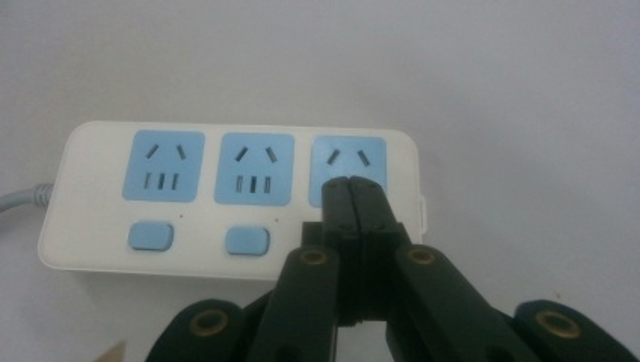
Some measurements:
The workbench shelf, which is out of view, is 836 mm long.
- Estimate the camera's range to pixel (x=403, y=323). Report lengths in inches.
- 2.7 in
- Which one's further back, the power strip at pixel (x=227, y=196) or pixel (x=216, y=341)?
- the power strip at pixel (x=227, y=196)
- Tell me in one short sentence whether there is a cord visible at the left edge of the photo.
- Yes, a grey cord is visible at the left edge.
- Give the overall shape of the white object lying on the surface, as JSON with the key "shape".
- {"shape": "rounded rectangle"}
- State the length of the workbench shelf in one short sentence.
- The workbench shelf is 836 mm long.
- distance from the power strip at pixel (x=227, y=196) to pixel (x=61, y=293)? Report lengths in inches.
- 4.0 in
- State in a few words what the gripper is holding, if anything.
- Nothing; its jaws are closed.
